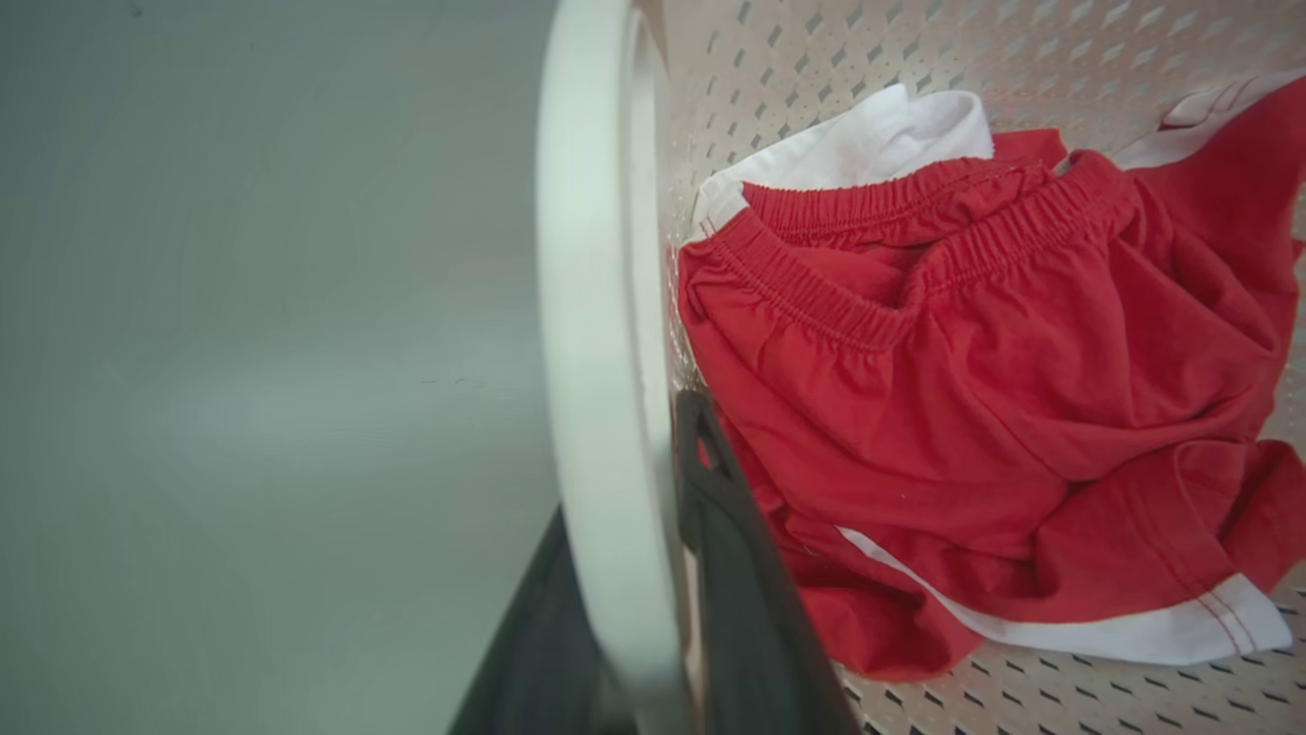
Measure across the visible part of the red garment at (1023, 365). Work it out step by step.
Actual size: about 15.4 cm
Opposite edges: (985, 161), (1077, 651)
Size in the image = sqrt((1077 - 985)^2 + (651 - 161)^2) = 499 px
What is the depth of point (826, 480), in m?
0.151
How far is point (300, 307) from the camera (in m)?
0.334
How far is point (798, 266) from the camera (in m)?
0.143
